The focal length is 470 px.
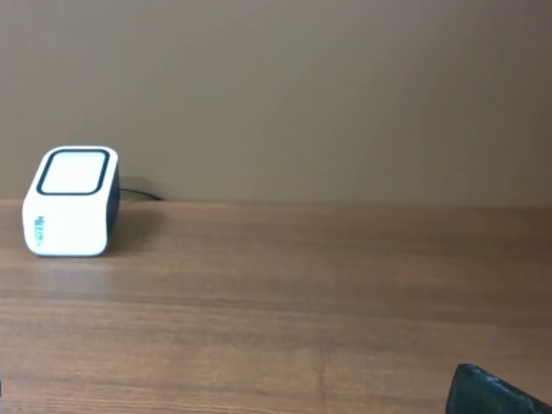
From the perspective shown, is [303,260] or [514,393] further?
[303,260]

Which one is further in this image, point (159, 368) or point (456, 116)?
point (456, 116)

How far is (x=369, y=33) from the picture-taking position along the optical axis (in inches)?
21.99

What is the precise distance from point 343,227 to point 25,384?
38.7 centimetres

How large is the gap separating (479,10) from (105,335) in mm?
530

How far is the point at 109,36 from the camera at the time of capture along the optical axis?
53.8cm

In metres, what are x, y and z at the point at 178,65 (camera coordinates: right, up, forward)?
(-0.119, 0.172, 0.558)

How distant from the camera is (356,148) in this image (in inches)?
24.31

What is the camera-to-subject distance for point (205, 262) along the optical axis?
0.488m

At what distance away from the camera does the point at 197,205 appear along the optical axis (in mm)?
617

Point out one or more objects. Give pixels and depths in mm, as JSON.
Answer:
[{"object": "scanner", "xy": [75, 201], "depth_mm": 468}]

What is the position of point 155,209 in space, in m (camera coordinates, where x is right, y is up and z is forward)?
(-0.159, -0.004, 0.597)

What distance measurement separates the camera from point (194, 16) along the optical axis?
21.10 inches

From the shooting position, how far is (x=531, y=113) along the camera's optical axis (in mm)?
612

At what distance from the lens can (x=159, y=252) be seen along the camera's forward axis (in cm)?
50.1

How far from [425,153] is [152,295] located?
0.396 metres

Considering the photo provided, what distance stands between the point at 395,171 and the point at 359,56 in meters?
0.157

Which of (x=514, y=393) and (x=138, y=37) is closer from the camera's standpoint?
(x=514, y=393)
